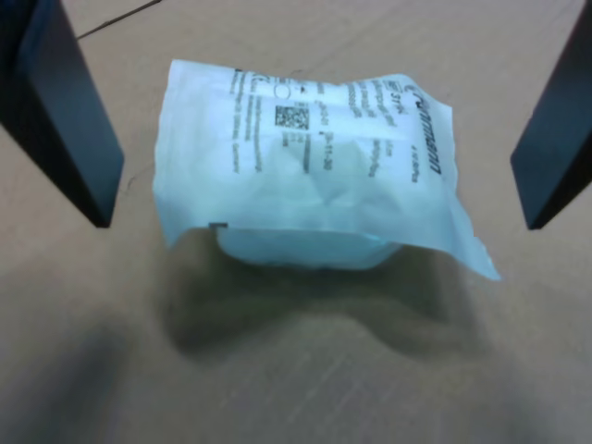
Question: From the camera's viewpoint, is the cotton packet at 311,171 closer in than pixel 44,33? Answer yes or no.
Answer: No

